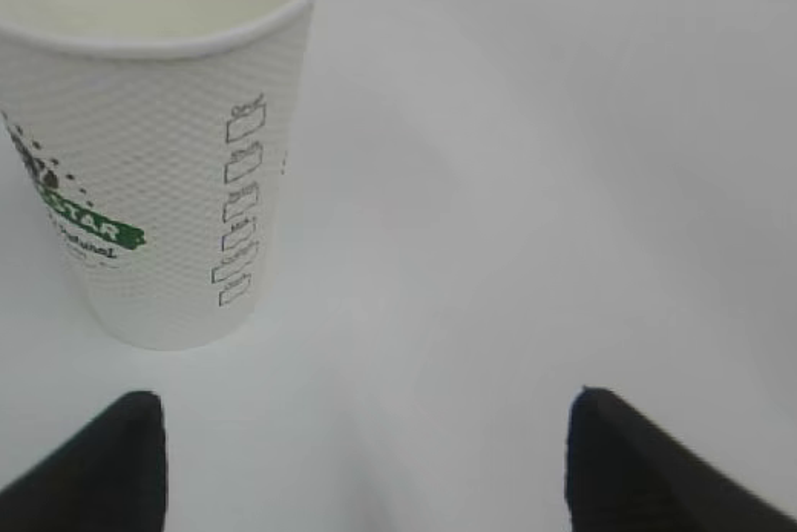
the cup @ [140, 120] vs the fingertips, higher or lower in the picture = higher
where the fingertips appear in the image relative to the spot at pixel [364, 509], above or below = above
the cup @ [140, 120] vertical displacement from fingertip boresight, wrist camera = 4.0 cm up
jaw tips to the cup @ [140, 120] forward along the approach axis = 6.1 cm
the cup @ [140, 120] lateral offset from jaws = 4.9 cm left
